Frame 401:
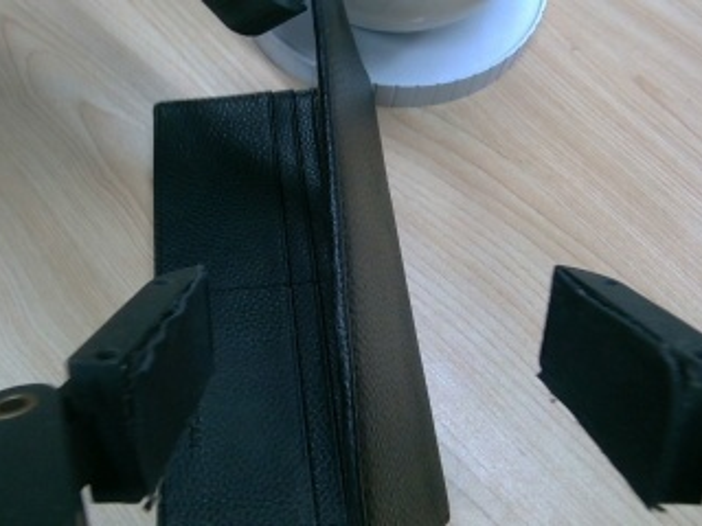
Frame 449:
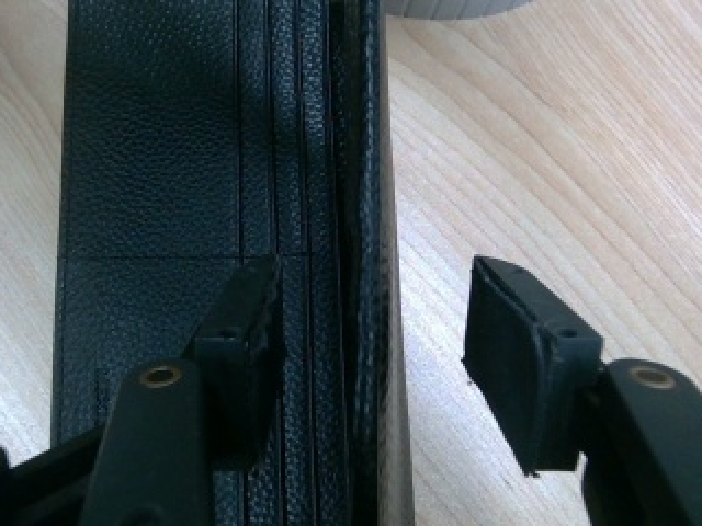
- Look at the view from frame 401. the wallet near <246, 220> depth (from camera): 200 mm.
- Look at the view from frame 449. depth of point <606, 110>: 178 mm.
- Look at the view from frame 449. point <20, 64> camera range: 157 mm.
